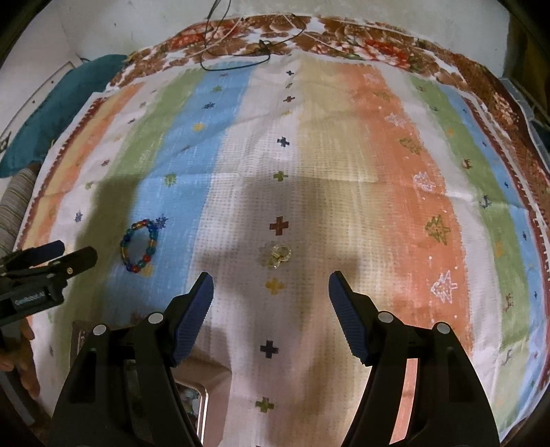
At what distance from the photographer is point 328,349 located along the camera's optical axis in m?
0.152

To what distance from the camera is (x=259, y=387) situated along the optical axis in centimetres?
14.0

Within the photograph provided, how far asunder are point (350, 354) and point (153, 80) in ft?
2.322

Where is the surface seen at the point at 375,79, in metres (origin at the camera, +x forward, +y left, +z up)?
(0.345, -0.221, 0.317)

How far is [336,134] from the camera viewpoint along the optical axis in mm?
260

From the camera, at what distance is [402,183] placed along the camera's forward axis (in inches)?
8.65

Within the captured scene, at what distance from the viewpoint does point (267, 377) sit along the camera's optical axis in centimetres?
14.4

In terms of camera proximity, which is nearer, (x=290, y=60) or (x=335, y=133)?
(x=335, y=133)

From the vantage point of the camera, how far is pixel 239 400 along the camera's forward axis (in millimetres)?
135

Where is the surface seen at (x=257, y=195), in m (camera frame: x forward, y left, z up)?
(0.223, 0.019, 0.031)

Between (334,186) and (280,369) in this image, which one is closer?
(280,369)

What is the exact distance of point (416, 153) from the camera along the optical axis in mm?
244

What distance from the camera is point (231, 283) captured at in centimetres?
18.4

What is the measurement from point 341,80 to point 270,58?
0.202 m

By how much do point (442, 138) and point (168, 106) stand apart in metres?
0.523

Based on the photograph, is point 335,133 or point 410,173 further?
point 335,133

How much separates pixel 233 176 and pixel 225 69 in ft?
1.129

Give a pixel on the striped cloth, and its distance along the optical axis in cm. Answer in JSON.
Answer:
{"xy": [344, 155], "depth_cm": 24.1}
